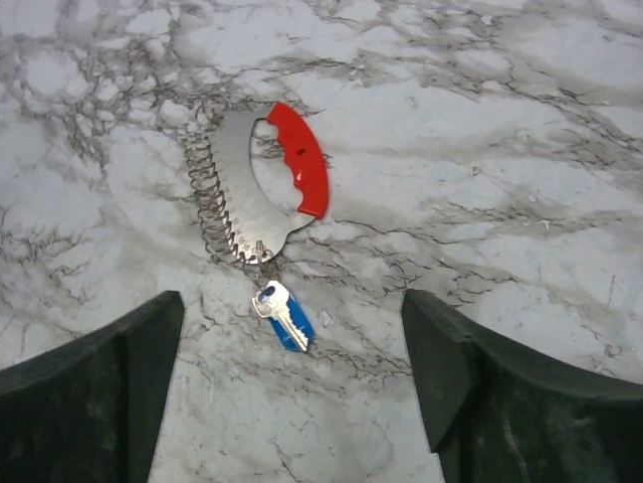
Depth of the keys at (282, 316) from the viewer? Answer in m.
~0.282 metres
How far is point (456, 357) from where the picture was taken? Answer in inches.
~4.0 inches
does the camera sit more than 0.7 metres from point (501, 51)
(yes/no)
no
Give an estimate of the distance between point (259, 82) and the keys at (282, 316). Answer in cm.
~21.9 centimetres
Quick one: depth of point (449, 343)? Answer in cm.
~10.8 centimetres
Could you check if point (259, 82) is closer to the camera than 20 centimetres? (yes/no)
no
